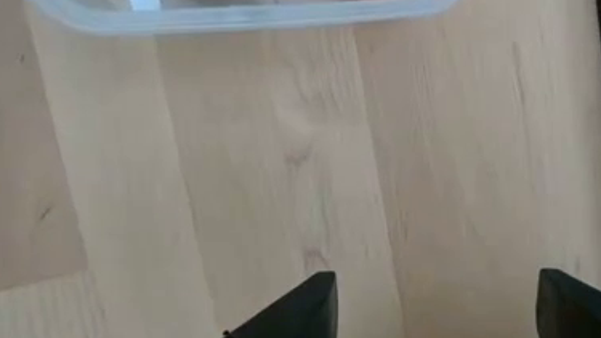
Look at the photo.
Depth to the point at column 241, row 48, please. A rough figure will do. Its depth is about 254 mm.
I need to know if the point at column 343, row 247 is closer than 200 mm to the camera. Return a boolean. false
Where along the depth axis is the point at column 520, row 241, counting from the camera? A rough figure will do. Somewhere near 283 mm.
